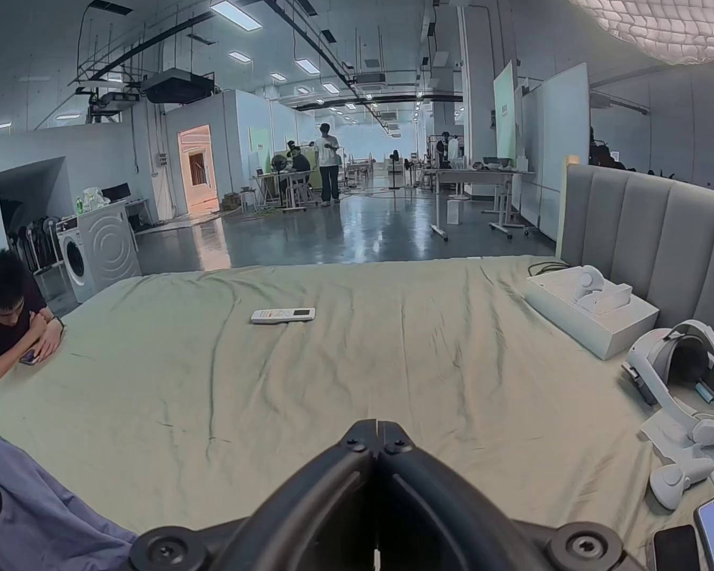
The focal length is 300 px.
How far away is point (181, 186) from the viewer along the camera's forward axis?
6.66 metres

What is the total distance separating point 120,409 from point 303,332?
1.386 feet

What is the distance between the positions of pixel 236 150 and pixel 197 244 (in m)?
3.48

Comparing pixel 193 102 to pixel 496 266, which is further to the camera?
pixel 193 102

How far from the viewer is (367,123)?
6.32 meters

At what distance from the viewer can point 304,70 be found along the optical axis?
20.412ft

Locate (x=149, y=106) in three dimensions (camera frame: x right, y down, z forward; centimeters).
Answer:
(-511.1, -438.2, 551.8)

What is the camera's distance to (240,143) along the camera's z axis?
6.28 metres

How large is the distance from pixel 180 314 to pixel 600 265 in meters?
1.25

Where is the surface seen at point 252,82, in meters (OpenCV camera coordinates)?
(-2.672, -5.063, 6.285)

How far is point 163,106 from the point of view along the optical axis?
19.509 feet

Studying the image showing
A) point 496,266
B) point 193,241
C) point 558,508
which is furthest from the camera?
point 193,241

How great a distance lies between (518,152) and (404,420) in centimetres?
388.7

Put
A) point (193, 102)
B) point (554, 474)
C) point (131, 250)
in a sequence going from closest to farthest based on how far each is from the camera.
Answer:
point (554, 474) → point (131, 250) → point (193, 102)

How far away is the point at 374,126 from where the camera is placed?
627.9cm

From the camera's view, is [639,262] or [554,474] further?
[639,262]

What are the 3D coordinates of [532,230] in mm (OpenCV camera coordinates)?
(2199, -715, 3374)

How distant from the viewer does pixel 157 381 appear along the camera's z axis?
514 mm

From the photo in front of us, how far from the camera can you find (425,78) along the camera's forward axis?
19.947 feet

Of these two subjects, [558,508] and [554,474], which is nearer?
[558,508]

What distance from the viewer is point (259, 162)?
675.5 cm

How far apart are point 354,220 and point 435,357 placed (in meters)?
3.97

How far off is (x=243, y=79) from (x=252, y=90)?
0.39 meters
